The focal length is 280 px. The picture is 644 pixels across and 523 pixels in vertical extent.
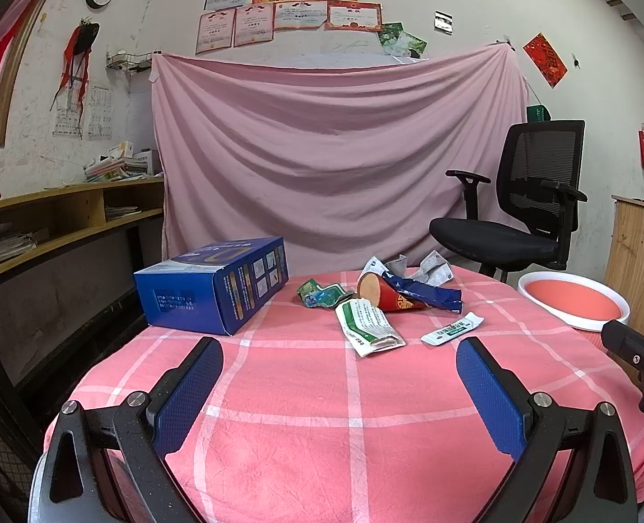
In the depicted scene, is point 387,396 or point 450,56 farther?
point 450,56

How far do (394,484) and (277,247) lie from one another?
346mm

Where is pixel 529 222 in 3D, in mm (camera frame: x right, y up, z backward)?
(895, 168, -945)

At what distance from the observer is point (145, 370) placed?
21.4 centimetres

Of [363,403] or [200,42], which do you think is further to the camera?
[200,42]

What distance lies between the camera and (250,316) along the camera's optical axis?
0.324m

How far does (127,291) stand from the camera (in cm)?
120.3

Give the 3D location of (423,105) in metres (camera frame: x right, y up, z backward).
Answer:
(0.460, 0.722, -1.076)

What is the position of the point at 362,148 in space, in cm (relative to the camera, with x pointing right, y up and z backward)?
(17.1, 48.7, -112.2)

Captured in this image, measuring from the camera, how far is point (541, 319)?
27.8 centimetres

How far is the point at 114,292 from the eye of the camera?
109.0 centimetres

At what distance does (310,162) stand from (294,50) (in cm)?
59.2

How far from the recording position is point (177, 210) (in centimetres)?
108.0

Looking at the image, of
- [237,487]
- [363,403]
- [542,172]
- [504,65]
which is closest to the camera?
[237,487]

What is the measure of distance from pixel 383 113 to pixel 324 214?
1.742 ft

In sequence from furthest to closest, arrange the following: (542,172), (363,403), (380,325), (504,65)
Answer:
(504,65)
(542,172)
(380,325)
(363,403)

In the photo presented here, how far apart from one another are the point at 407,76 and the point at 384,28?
312 mm

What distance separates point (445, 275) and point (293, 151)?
0.908 metres

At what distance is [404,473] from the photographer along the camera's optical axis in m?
0.124

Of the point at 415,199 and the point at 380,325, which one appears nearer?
the point at 380,325

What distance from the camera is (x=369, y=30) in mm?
994

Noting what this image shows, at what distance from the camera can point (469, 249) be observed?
2.517ft

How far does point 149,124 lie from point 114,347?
1064 mm
